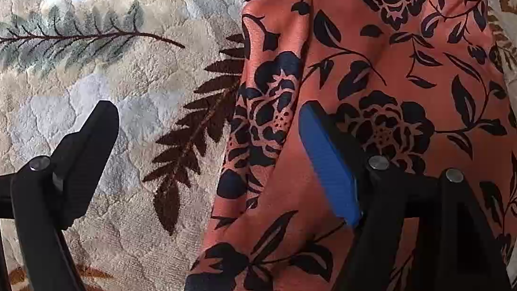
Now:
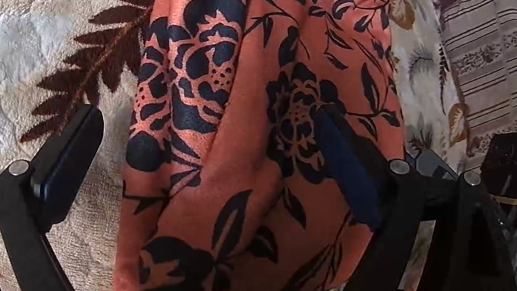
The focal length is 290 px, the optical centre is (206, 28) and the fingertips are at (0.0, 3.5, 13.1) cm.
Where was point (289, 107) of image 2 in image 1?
[372, 131]
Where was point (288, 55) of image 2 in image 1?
[352, 88]
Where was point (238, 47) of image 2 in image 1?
[295, 94]
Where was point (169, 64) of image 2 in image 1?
[248, 116]
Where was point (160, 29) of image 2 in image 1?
[244, 91]
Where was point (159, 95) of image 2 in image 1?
[243, 141]
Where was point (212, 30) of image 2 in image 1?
[278, 86]
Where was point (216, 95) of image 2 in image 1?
[276, 135]
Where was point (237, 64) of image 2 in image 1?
[295, 108]
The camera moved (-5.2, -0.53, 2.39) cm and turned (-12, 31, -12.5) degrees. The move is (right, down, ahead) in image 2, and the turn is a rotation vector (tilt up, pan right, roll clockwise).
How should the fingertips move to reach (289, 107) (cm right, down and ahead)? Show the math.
Same point in image 1: (372, 131)
Lens distortion: too large to triangulate
Depth ≈ 14.0 cm
Right of the camera ≈ 4.2 cm
Down from the camera ≈ 4.0 cm
Offset = (right, down, depth) - fingertips = (4.2, 4.0, 14.0) - (0.0, 3.5, 13.1) = (4.2, 0.5, 0.9) cm
Between the fingers? maybe
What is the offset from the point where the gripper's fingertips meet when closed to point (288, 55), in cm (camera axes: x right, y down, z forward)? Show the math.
Same point in image 1: (352, 88)
Lens distortion: too large to triangulate
Depth ≈ 14.3 cm
Right of the camera ≈ 4.2 cm
Down from the camera ≈ 1.4 cm
Offset = (right, down, depth) - fingertips = (4.2, 1.4, 14.3) - (0.0, 3.5, 13.1) = (4.2, -2.1, 1.2) cm
Between the fingers? no
